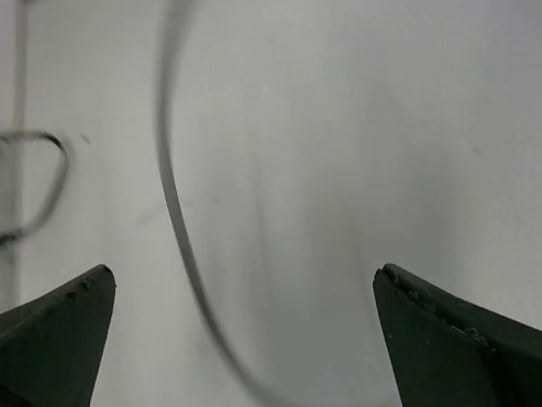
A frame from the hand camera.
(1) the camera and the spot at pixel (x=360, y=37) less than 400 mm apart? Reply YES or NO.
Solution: YES.
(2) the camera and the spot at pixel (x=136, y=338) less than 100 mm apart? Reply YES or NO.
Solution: NO.
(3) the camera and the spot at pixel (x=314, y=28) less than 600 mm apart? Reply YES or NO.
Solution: YES.
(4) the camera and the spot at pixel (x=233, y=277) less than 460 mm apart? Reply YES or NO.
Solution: YES.
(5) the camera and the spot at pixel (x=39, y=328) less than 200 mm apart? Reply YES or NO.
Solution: YES.
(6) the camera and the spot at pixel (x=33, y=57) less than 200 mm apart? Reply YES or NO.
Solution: NO.
